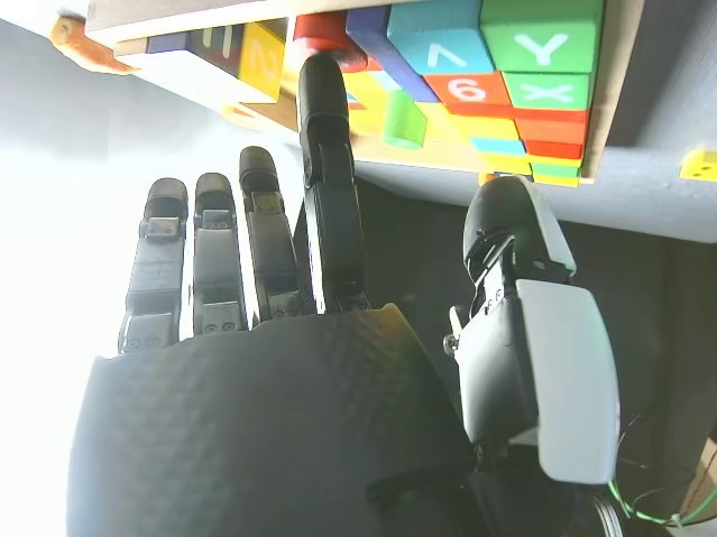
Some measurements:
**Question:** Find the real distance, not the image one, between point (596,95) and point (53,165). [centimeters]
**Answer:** approximately 46.1 centimetres

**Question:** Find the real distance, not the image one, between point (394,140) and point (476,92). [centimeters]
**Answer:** approximately 9.7 centimetres

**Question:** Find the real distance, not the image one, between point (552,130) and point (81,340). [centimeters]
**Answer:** approximately 49.7 centimetres

